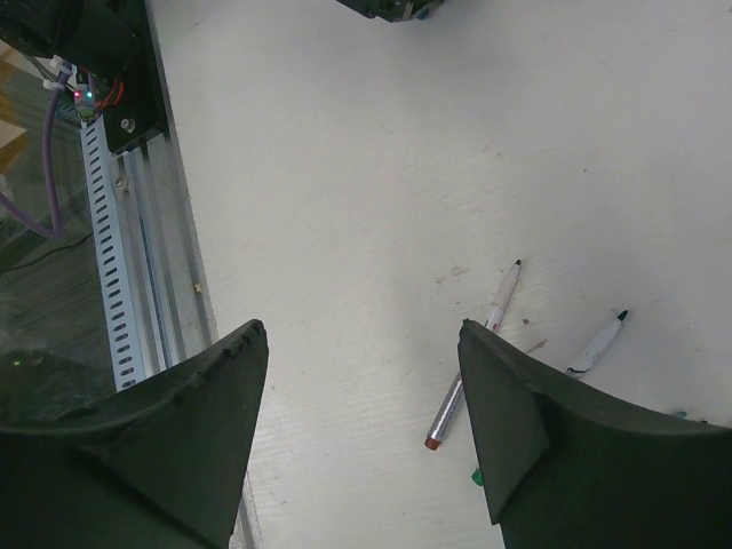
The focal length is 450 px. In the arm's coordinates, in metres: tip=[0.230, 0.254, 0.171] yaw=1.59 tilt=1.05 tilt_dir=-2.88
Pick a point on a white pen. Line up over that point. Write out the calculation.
White pen: at (499, 303)
Where the gripper would land: (456, 331)
Error right in the image ≈ 0.028 m
Error up in the image ≈ 0.018 m
Image right, in the arm's axes = (cos(yaw), sin(yaw)) = (cos(1.59), sin(1.59)) = (-0.019, 1.000)
Image up, in the arm's axes = (-sin(yaw), cos(yaw)) = (-1.000, -0.019)
Move = error right · image right + error up · image up = 0.028 · (-0.019, 1.000) + 0.018 · (-1.000, -0.019) = (-0.019, 0.028) m
New position = tip + move = (0.230, 0.254) + (-0.019, 0.028) = (0.211, 0.282) m
Length of the move = √((-0.019)² + 0.028²) = 0.034 m
Lined up to begin with (within 0.02 m)? 0.034 ≥ 0.02, so no
